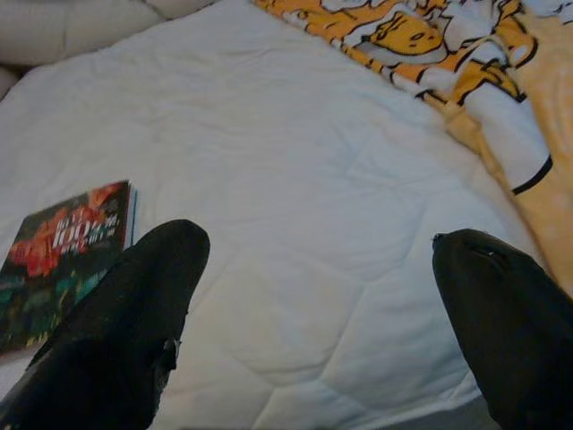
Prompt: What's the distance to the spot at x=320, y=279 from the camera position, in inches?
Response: about 12.5 in

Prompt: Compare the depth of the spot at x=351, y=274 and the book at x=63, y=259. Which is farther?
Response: the book at x=63, y=259

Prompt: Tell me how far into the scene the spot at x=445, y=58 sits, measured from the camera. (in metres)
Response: about 0.489 m

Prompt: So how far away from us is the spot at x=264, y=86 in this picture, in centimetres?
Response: about 59.9 cm

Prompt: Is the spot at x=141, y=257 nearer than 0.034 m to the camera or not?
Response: no

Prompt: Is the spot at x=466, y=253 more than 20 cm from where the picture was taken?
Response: no

